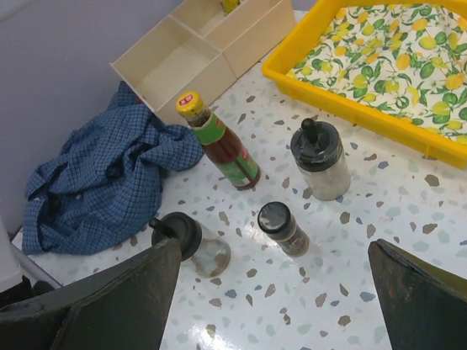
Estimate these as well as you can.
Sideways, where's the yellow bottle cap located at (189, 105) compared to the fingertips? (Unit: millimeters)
Laterally, the yellow bottle cap located at (189, 105) lies away from the gripper tips by 100 millimeters to the left.
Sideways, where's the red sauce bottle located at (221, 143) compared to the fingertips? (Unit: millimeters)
Laterally, the red sauce bottle located at (221, 143) lies away from the gripper tips by 72 millimeters to the left.
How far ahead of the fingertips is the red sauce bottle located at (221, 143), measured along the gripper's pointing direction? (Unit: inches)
Counting only the direction the gripper points, the red sauce bottle located at (221, 143) is ahead of the jaw tips by 11 inches.
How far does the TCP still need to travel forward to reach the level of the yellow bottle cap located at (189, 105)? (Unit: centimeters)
For the fingertips to be even with the yellow bottle cap located at (189, 105), the arm must advance 26 centimeters.
